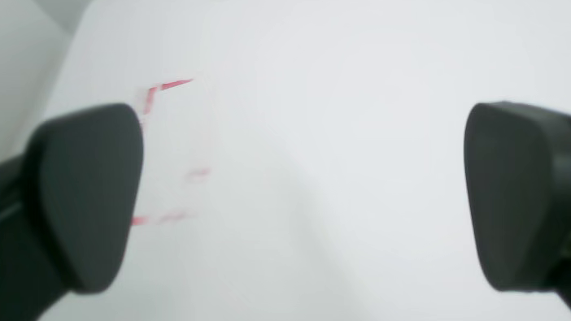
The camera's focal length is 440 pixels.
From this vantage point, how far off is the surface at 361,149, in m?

0.310 metres from the camera.

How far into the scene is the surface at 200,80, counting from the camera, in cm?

Close to 41.9 centimetres.

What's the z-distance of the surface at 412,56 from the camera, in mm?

339 millimetres.

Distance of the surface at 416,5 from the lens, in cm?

Depth: 36.8 centimetres.

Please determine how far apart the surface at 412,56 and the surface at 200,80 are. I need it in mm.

It comes to 195 millimetres.

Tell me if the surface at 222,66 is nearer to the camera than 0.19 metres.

no

